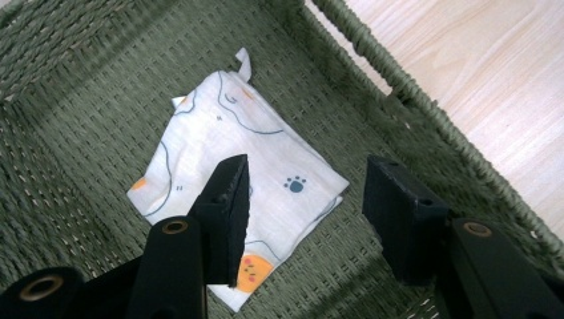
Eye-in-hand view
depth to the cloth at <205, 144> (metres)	0.25
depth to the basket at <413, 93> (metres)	0.14
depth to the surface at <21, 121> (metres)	0.28
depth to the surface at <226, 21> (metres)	0.27
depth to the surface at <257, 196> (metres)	0.25
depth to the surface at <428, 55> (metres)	0.25
